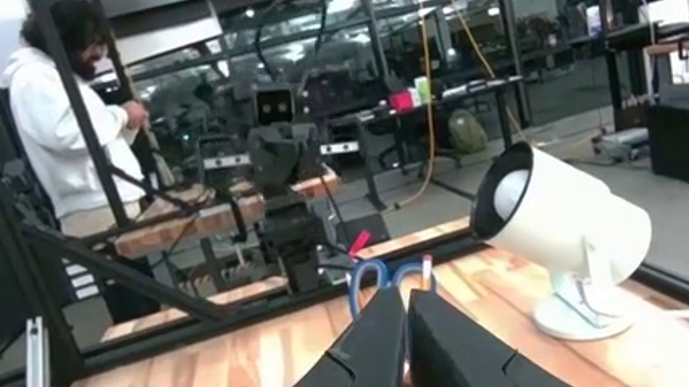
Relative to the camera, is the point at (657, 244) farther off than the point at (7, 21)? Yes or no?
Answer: no
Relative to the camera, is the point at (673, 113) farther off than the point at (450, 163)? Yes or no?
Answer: no
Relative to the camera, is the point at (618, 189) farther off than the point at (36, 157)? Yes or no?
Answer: yes
